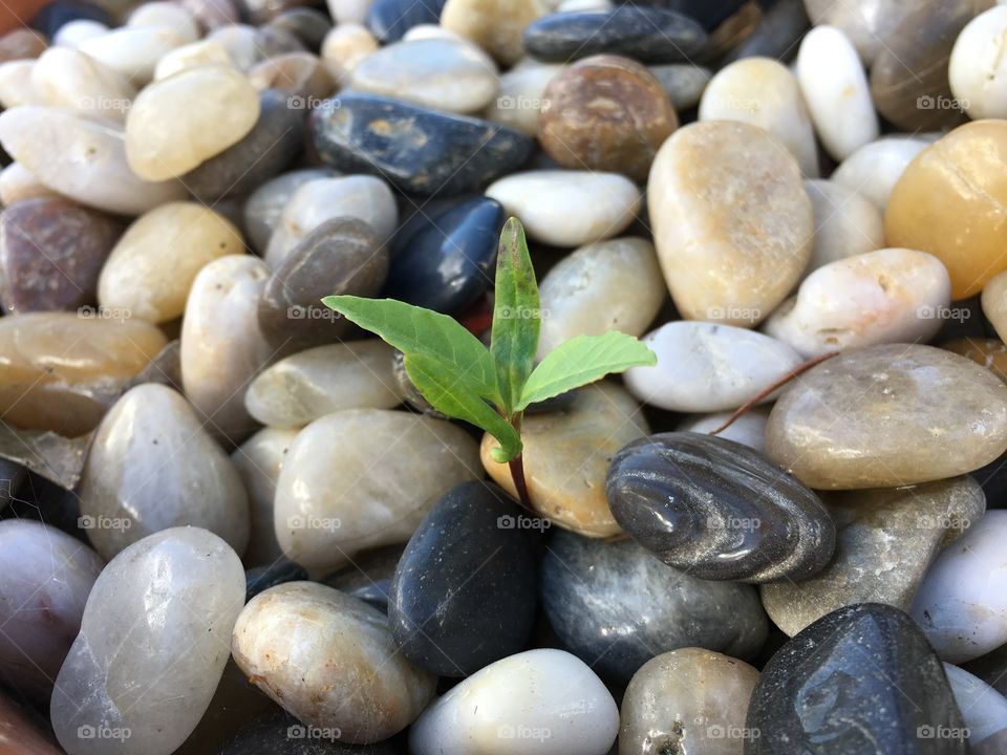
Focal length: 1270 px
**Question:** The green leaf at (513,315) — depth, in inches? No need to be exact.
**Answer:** Close to 7 in.

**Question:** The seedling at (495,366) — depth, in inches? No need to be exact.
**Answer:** Close to 7 in.

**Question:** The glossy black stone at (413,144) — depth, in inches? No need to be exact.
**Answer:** Close to 10 in.

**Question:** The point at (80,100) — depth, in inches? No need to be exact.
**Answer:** Close to 11 in.

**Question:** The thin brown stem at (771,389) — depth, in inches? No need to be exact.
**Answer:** Close to 8 in.

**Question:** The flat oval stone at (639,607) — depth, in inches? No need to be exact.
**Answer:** Close to 8 in.

